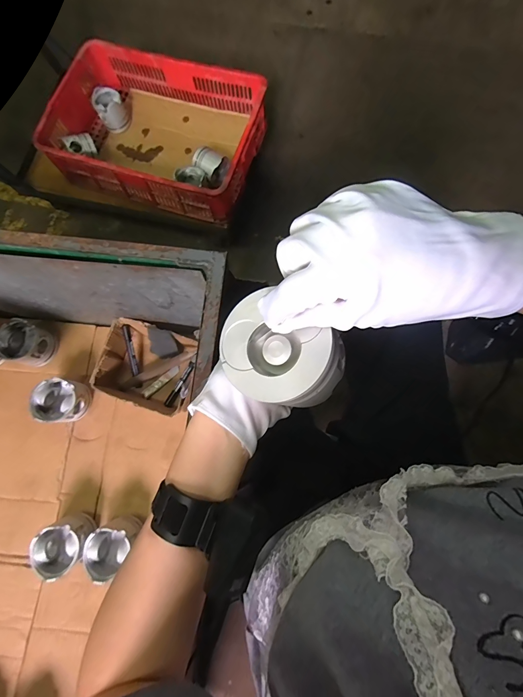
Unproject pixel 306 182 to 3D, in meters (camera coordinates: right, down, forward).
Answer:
(0.196, -0.720, 1.396)

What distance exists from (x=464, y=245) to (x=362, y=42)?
1.696 meters

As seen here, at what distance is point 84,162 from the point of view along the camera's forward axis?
2.959 feet

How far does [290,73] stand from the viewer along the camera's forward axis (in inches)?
51.54

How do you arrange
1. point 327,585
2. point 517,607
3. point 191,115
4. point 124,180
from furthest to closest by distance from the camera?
point 191,115 > point 124,180 > point 327,585 > point 517,607

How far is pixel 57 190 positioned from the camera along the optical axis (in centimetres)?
104.0

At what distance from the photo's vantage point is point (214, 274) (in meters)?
0.431

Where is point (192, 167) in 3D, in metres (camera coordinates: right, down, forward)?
(-0.206, -0.542, 0.964)

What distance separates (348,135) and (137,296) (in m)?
1.213

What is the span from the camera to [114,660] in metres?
0.227

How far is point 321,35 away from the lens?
1.293 m

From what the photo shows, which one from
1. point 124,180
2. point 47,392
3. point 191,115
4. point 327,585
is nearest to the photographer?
point 327,585

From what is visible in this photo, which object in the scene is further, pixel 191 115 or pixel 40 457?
pixel 191 115

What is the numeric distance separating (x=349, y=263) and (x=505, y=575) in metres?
0.183

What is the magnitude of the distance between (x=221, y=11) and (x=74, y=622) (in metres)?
2.166

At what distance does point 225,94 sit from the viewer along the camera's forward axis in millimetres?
1004

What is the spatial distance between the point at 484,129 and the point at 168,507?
5.668 feet

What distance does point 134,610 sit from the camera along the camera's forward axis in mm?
237

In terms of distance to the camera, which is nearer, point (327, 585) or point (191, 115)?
point (327, 585)

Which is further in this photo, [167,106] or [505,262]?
[167,106]

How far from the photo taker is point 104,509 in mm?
701

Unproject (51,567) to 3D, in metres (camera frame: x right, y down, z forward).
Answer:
(-0.411, 0.430, 0.631)

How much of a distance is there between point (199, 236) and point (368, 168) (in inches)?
30.63
